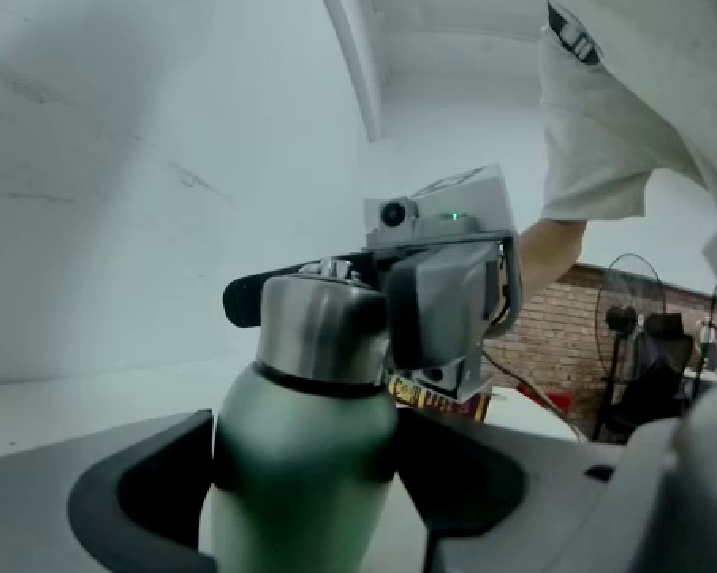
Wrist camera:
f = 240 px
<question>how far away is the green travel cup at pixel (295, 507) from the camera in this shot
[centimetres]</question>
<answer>Around 6.3 centimetres.</answer>
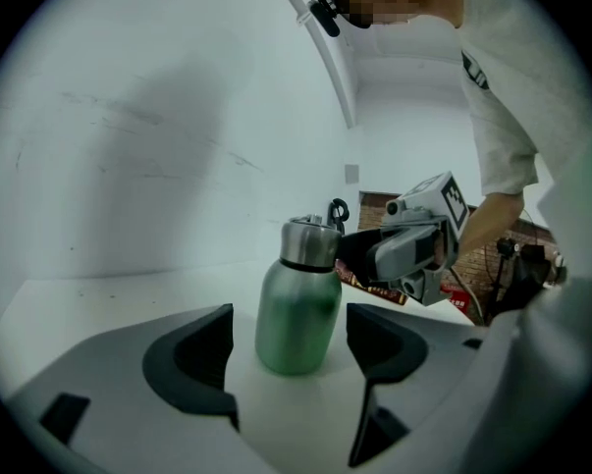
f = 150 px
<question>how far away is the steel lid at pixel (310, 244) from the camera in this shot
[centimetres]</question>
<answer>Around 10.7 centimetres.</answer>
